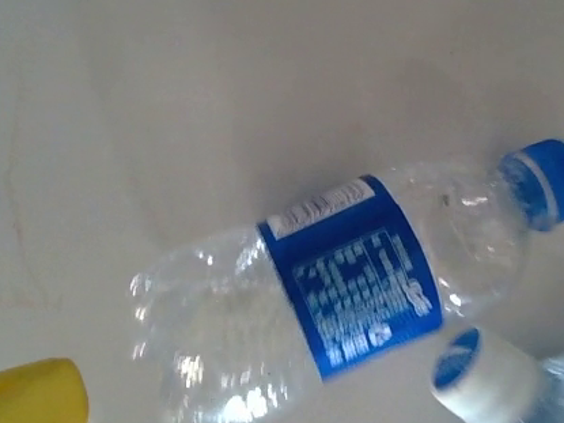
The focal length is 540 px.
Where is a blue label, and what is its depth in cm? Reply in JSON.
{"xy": [345, 249], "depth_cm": 15.3}
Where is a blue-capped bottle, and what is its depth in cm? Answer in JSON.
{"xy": [254, 313], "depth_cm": 14.9}
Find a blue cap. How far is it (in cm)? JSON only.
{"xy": [548, 174], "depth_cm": 18.3}
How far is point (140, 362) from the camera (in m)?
0.20
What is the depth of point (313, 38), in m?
0.21
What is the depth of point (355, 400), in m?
0.21
